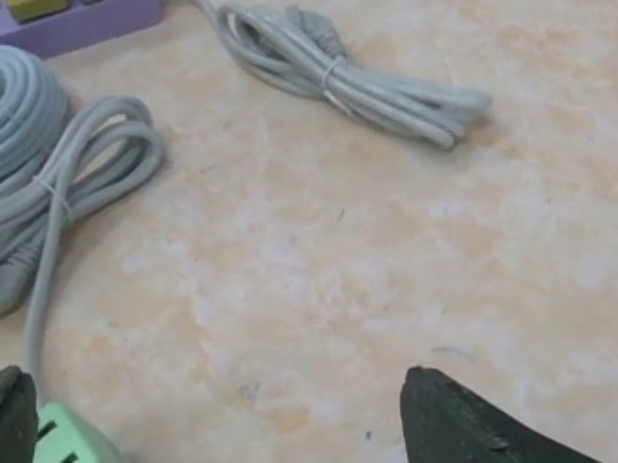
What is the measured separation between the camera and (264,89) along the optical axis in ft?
1.70

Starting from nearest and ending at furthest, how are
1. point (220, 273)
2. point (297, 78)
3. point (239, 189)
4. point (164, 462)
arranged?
point (164, 462) → point (220, 273) → point (239, 189) → point (297, 78)

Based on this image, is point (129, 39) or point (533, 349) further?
point (129, 39)

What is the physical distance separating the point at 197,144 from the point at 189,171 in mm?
22

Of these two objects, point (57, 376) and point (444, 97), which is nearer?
point (57, 376)

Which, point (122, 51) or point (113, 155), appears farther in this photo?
point (122, 51)

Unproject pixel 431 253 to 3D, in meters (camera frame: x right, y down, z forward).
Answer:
(0.064, 0.012, 0.423)

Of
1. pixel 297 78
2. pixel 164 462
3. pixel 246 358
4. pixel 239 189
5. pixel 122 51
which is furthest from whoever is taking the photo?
pixel 122 51

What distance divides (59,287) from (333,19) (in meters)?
0.27

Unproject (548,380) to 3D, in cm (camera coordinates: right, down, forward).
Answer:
(11.0, 7.0, 37.1)

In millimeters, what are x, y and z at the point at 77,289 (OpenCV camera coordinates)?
(-131, 33, 433)

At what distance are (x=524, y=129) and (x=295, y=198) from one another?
139 millimetres

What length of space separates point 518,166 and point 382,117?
8.1 cm

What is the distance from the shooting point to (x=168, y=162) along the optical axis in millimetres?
488

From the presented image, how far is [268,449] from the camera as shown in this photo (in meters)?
0.36

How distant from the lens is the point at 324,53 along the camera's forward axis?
1.574ft

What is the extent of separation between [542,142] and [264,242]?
169mm

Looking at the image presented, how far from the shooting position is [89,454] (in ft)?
0.94

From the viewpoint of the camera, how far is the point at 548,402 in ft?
1.20

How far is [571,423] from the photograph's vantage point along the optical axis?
0.36 meters

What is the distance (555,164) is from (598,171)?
0.02m

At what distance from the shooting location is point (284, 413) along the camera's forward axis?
1.226 feet

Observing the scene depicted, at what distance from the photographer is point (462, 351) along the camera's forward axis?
38.5 cm
